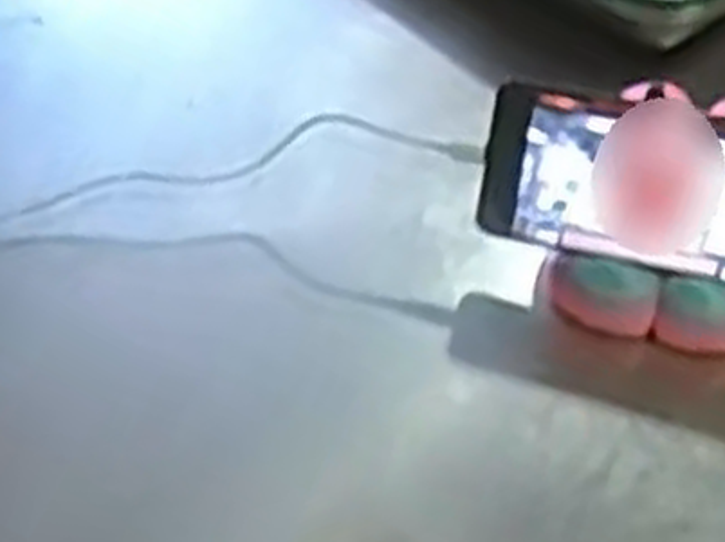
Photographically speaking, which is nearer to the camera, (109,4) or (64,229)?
(64,229)

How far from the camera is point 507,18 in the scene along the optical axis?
2.868ft

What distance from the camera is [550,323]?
0.679 meters

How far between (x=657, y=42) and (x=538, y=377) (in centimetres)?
24.0

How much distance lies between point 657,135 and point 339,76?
23.8 centimetres

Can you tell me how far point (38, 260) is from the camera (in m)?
0.683

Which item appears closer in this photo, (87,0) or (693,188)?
(693,188)

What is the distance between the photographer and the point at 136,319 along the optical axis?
66.8 centimetres

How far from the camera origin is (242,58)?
81.3 centimetres

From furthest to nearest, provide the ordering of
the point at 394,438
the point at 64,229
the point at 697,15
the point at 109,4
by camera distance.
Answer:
1. the point at 109,4
2. the point at 697,15
3. the point at 64,229
4. the point at 394,438

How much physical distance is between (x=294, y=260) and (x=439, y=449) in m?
0.133

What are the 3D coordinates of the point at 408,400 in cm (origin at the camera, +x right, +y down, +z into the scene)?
(2.1, 5.8, 64.4)

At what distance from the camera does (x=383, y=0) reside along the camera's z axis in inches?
34.51

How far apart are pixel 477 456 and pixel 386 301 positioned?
0.334 ft

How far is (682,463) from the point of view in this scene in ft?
2.032

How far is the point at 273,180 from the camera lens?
2.387 feet

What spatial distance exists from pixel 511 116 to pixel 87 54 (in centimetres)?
27.8

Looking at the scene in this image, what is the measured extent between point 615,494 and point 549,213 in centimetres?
13.9

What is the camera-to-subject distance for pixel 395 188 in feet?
2.364

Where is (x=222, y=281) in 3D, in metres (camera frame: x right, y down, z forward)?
(-0.067, 0.005, 0.691)

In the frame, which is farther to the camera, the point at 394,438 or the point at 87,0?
the point at 87,0

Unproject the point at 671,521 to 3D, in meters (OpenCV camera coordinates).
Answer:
(0.130, 0.105, 0.597)

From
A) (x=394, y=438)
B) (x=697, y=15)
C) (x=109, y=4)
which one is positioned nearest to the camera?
(x=394, y=438)
